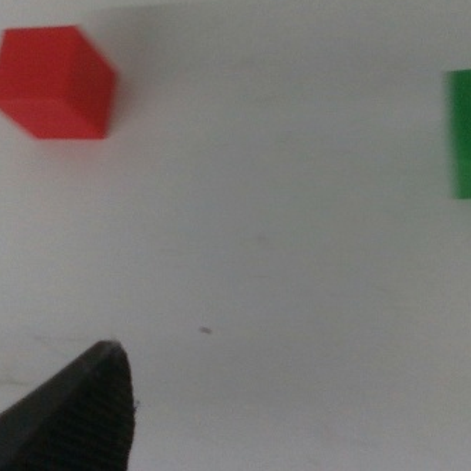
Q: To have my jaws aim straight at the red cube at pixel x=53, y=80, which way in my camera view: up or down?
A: up
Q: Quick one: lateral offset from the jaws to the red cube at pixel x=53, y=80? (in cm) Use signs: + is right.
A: -14.3
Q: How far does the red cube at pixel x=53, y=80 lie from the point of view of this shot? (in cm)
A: 36.8
